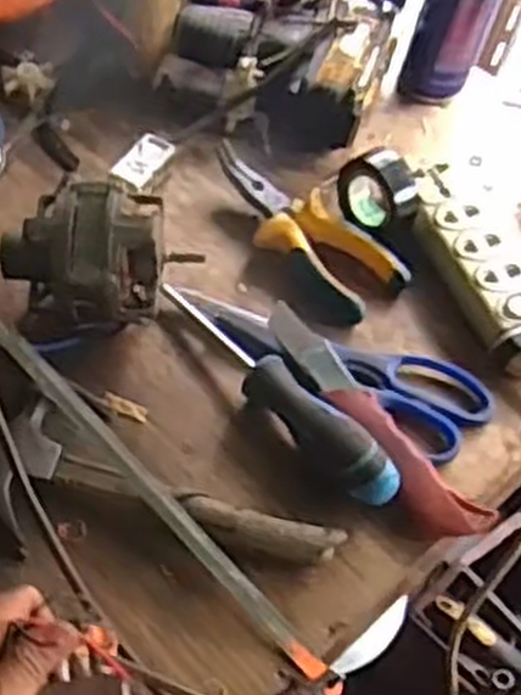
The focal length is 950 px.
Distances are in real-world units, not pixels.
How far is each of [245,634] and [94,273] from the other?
227mm

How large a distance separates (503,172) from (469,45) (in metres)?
0.10

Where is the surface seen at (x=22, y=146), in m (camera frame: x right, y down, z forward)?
(-0.175, -0.144, 0.719)

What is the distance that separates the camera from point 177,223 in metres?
0.69

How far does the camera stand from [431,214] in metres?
0.69

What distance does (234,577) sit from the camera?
0.52m

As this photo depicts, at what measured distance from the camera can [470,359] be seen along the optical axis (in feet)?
2.14

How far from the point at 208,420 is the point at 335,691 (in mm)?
182

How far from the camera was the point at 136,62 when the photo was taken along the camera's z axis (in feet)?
2.42

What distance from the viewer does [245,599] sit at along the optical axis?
0.52 meters

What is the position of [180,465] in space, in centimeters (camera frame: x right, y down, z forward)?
(-4.8, 7.1, 57.3)

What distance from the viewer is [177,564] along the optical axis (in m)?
0.54

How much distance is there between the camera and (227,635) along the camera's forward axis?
1.686 ft

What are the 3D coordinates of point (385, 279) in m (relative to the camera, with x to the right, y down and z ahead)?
(0.079, -0.041, 0.674)

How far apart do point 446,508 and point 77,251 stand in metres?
0.26

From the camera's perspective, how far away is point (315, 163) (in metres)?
0.74

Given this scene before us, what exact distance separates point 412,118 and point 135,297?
0.30 m
